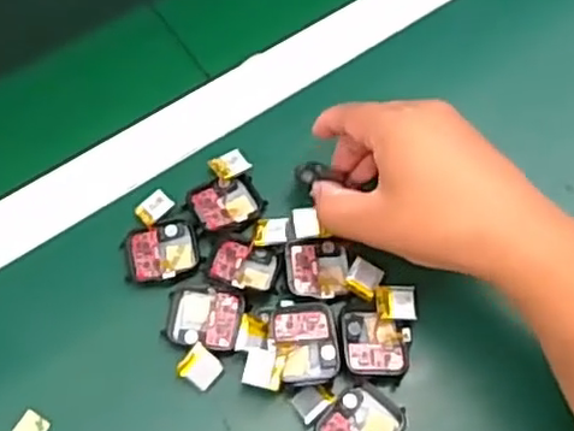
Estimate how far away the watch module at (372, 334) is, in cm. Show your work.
Edge pixels: (382, 285), (382, 383)
True size ≈ 5.6 cm
Size in pixels = 383 − 285 = 98 px
Focal length ≈ 740 px
Depth = focal length × true size / size in pixels = 740 × 5.6 / 98 = 42.3 cm
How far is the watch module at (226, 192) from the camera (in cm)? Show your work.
Edge pixels: (212, 159), (243, 230)
True size ≈ 5.0 cm
Size in pixels = √((243 − 212)² + (230 − 159)²) = 77 px
Depth = focal length × true size / size in pixels = 740 × 5.0 / 77 = 48.1 cm
